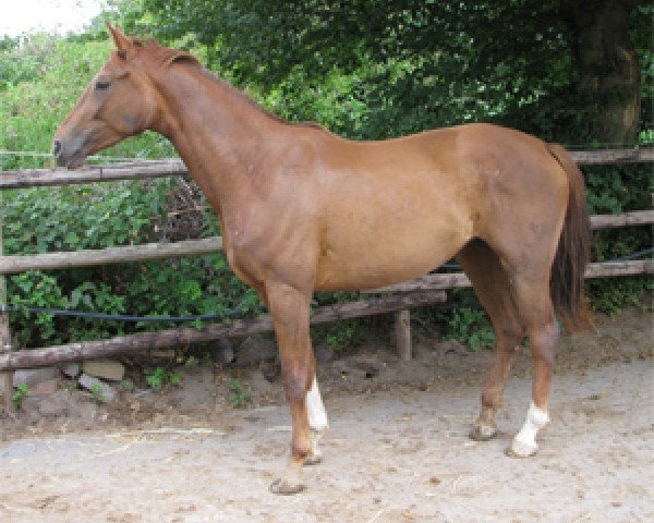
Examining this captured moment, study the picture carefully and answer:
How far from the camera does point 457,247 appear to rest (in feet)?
13.0

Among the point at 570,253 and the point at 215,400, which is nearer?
the point at 570,253

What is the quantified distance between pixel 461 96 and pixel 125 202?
3.08 metres

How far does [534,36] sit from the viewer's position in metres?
6.31

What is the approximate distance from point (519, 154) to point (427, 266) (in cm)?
83

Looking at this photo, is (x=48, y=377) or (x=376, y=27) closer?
(x=48, y=377)

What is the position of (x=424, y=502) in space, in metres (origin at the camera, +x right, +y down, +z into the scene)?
(0.47, 1.16, 3.36)

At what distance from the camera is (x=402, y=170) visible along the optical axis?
384cm

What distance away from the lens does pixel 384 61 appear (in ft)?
21.0

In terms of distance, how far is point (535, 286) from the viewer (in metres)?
3.95

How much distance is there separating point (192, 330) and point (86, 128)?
69.3 inches

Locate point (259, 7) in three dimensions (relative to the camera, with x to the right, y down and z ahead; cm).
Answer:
(-57, -218, 597)

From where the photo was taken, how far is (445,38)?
629 cm

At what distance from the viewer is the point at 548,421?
4004mm

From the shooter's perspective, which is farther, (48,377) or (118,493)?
(48,377)

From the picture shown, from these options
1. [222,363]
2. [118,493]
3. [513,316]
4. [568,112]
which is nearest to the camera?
[118,493]

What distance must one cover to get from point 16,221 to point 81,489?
2.17 m

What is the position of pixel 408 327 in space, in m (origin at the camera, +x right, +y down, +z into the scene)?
(0.65, 0.53, 5.57)

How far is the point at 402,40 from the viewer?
6.32 metres

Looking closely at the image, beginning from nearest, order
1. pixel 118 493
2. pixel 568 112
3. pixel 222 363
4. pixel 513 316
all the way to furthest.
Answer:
pixel 118 493
pixel 513 316
pixel 222 363
pixel 568 112

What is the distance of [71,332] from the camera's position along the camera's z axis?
4.91 meters

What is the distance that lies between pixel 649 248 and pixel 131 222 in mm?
4432

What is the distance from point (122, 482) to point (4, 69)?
32.8 ft
